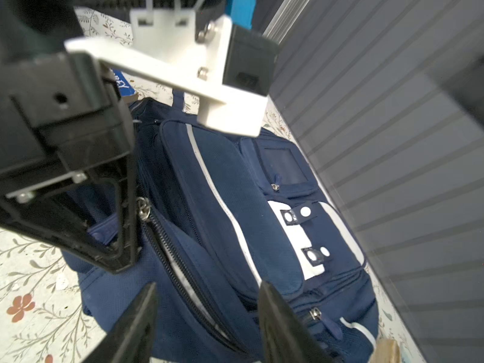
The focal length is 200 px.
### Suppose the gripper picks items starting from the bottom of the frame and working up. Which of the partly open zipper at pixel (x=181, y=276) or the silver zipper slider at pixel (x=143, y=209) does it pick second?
the silver zipper slider

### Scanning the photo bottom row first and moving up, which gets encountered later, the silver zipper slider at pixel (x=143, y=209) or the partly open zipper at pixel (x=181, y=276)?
the silver zipper slider

